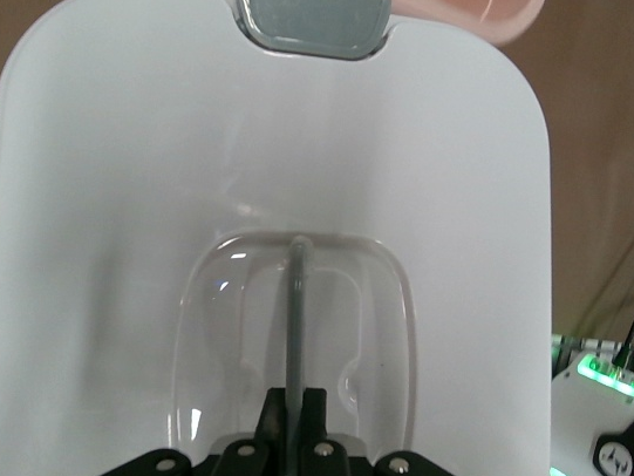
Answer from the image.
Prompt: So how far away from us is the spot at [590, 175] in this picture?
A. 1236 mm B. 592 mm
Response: B

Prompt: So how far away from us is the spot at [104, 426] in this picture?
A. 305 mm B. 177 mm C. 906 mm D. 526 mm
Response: B

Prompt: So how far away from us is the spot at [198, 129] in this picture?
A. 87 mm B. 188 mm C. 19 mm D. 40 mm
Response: B

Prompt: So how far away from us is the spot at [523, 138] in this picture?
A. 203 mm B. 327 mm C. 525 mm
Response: A

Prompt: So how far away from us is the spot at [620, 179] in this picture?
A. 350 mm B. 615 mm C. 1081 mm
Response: B

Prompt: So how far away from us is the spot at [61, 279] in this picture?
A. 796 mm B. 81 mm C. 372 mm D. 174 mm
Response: D

